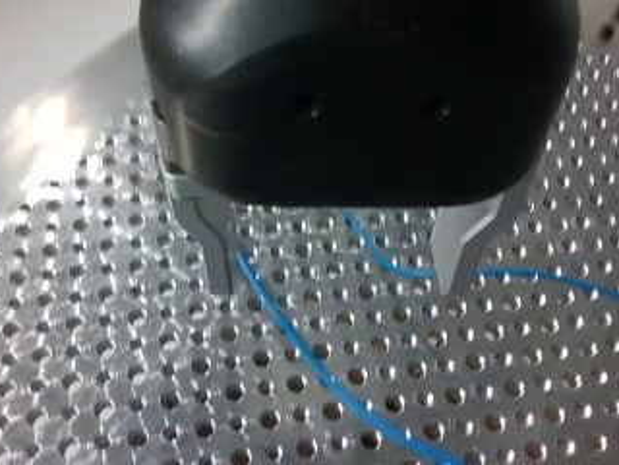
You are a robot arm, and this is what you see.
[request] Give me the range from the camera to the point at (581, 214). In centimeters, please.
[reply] 33.3 cm
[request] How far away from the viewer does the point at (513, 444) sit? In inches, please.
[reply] 10.2 in
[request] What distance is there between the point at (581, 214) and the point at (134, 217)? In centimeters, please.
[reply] 24.5 cm
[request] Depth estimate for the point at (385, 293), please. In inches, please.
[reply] 11.6 in
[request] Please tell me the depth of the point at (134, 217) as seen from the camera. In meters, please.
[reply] 0.312 m
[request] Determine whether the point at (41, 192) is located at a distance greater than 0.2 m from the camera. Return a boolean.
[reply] True
